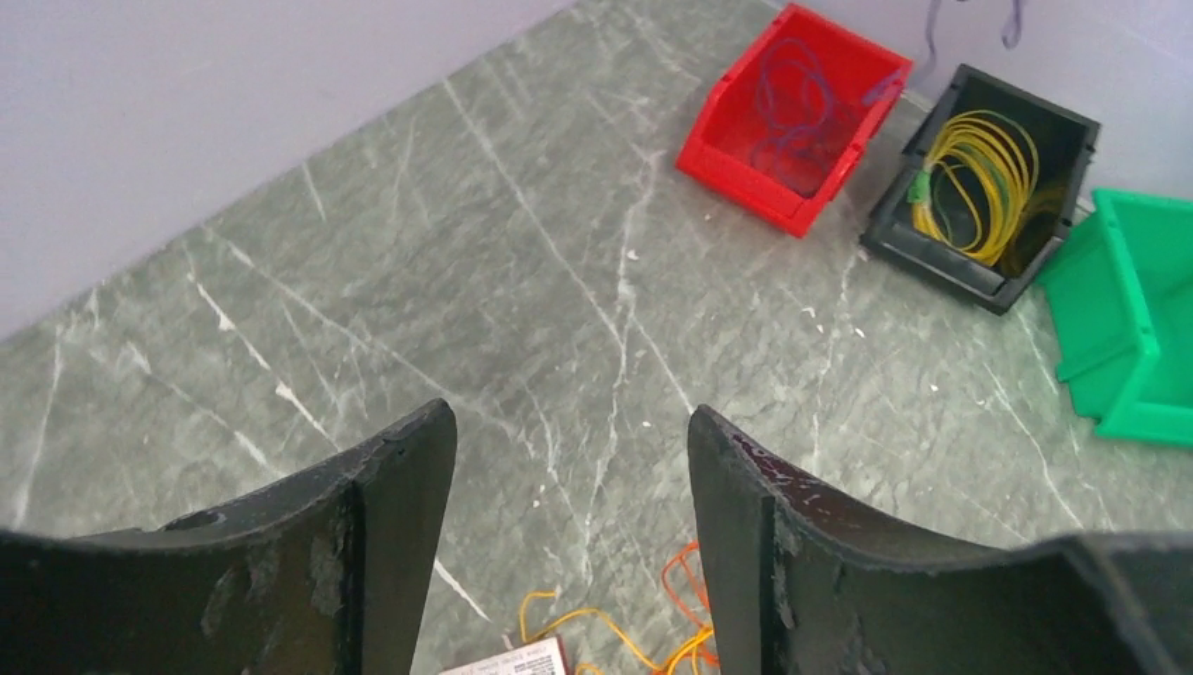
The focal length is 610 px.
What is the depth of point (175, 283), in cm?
44.9
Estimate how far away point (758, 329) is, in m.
0.469
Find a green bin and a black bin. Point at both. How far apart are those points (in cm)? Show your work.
Green bin: at (1116, 280), depth ≈ 42.9 cm
Black bin: at (992, 284), depth ≈ 45.7 cm
Gap across the image ≈ 7.1 cm
Depth gap = 45.7 - 42.9 = 2.8 cm
Straight-line distance = √(gap across the image² + depth gap²) = √(7.1² + 2.8²) = 7.6 cm
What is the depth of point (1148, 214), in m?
0.457
